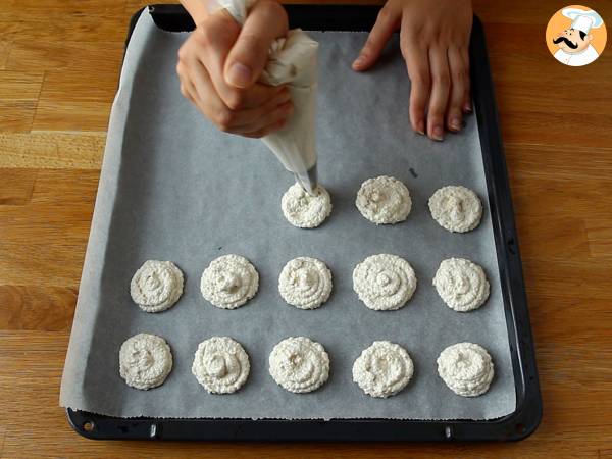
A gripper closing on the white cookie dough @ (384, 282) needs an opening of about 5.4 centimetres.
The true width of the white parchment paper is 36.7 centimetres.
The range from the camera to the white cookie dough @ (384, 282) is 82.9 centimetres.
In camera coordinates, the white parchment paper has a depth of 87.9 centimetres.
